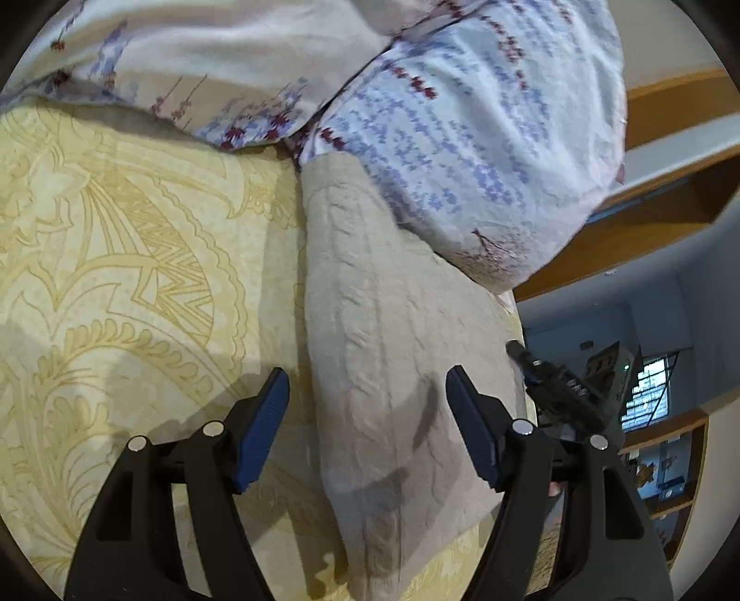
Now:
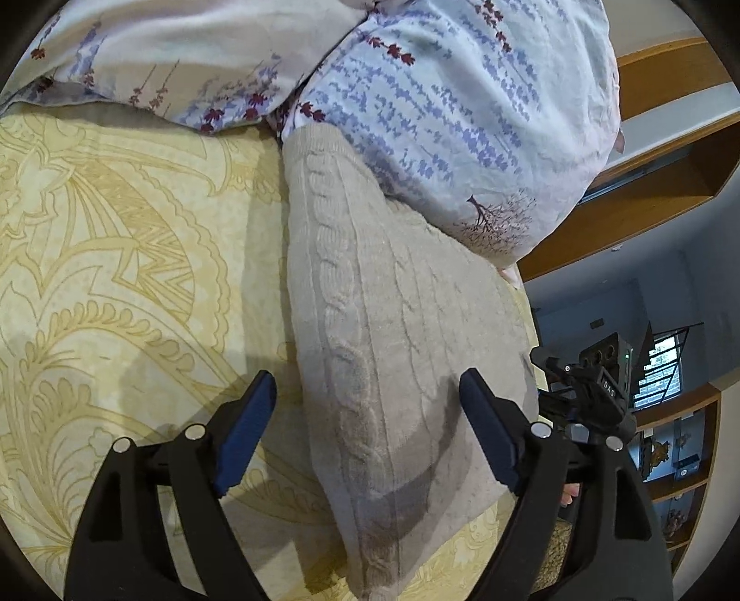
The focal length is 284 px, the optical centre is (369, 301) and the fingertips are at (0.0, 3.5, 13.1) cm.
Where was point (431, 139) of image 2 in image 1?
[444, 174]
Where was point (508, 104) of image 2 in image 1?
[519, 143]
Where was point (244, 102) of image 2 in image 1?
[266, 123]
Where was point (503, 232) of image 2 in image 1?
[503, 262]
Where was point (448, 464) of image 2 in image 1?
[439, 478]
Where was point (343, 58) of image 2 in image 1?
[366, 85]
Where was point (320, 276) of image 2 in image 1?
[342, 313]
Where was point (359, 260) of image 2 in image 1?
[376, 298]
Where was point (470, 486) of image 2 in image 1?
[458, 501]
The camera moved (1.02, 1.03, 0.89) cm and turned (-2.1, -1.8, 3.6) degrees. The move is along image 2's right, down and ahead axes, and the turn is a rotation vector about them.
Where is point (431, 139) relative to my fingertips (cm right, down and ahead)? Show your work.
Match in image 1: (444, 174)
Lens distortion: too large to triangulate
Estimated depth ≈ 17.0 cm
Right of the camera ≈ 4.3 cm
Down from the camera ≈ -11.2 cm
Offset = (right, down, depth) - fingertips = (4.3, -11.2, 17.0) - (0.0, 3.5, 13.1) = (4.3, -14.7, 3.9) cm
Would closing now pinch that exact spot? no
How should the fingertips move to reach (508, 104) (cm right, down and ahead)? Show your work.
Match in image 1: (519, 143)
Lens distortion: too large to triangulate
Estimated depth ≈ 15.4 cm
Right of the camera ≈ 10.3 cm
Down from the camera ≈ -14.6 cm
Offset = (right, down, depth) - fingertips = (10.3, -14.6, 15.4) - (0.0, 3.5, 13.1) = (10.3, -18.1, 2.3) cm
Would closing now pinch that exact spot? no
